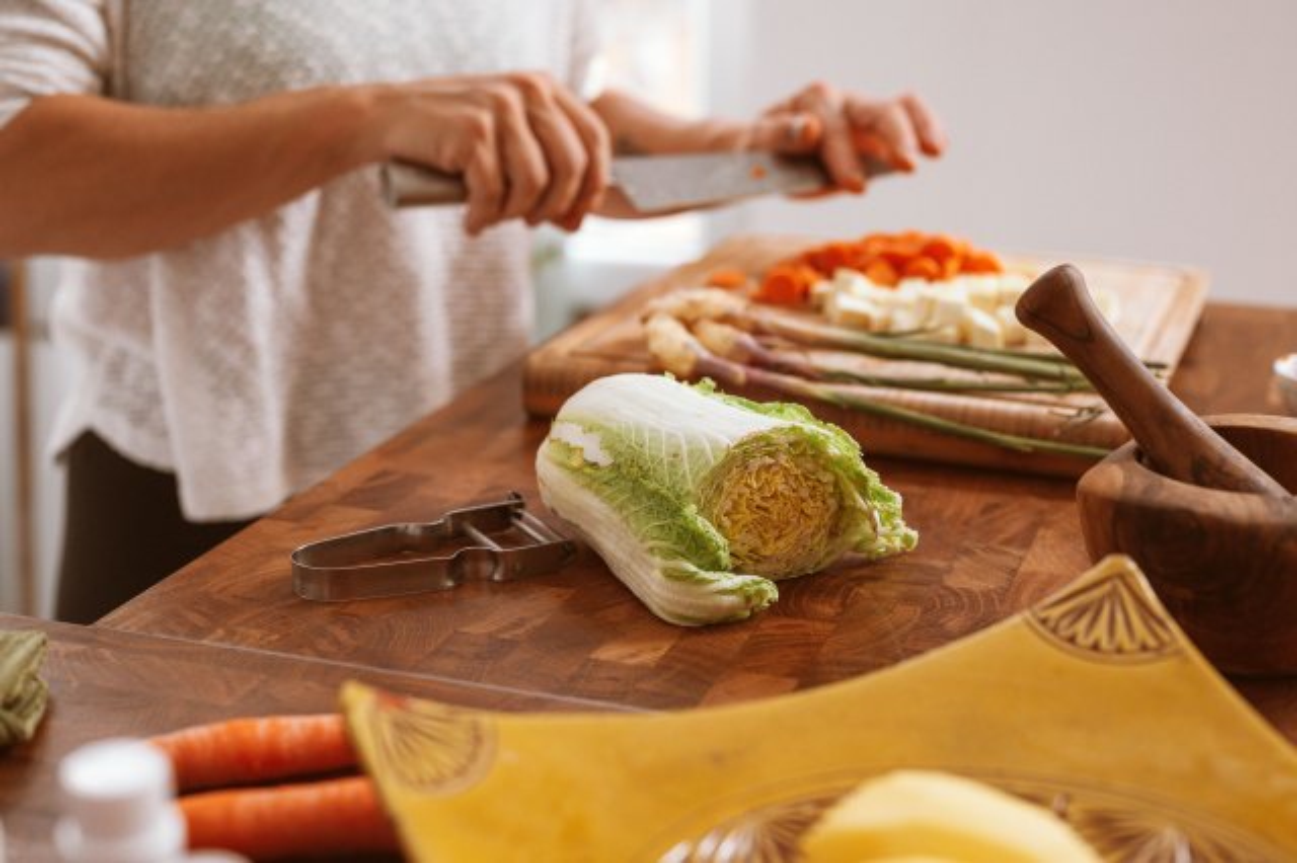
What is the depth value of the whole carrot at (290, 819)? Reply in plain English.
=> The estimated depth of the whole carrot at (290, 819) from the camera is 806 millimeters.
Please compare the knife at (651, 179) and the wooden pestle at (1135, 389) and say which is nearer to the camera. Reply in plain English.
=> Of the knife at (651, 179) and the wooden pestle at (1135, 389), nearest the camera position is the wooden pestle.
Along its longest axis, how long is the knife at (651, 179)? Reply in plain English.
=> Physically, the knife at (651, 179) is about 299 millimeters in length.
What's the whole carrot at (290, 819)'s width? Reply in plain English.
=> A grasp on the whole carrot at (290, 819) requires a jaw opening of about 24 millimeters.
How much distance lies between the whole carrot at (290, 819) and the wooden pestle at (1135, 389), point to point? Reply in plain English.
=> distance from the whole carrot at (290, 819) to the wooden pestle at (1135, 389) is roughly 384 millimeters
